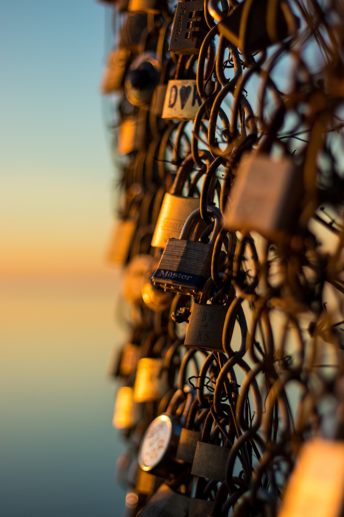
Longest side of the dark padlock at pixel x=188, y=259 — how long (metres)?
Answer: 0.057
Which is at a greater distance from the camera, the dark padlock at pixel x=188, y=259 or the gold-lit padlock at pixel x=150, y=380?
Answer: gold-lit padlock
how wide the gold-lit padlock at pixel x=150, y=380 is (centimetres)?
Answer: 3.9
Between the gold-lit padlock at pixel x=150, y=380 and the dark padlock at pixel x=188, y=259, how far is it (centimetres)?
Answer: 23.6
